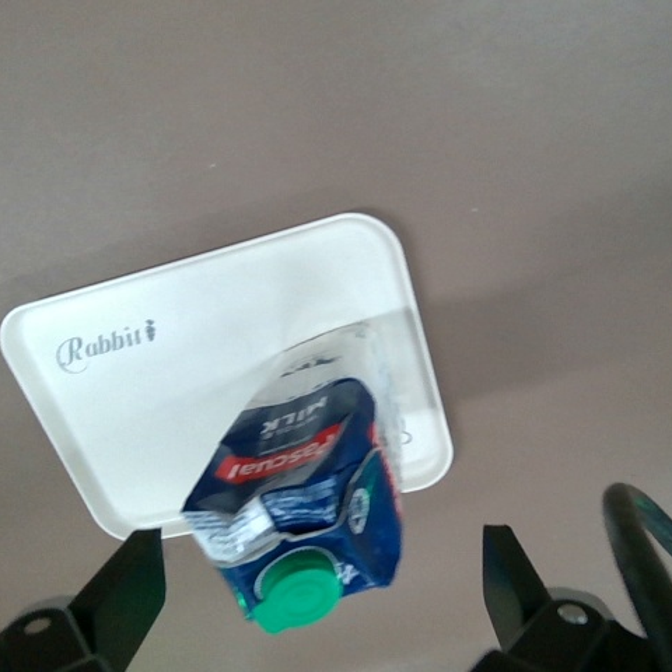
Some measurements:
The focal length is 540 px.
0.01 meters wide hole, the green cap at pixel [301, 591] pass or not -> No.
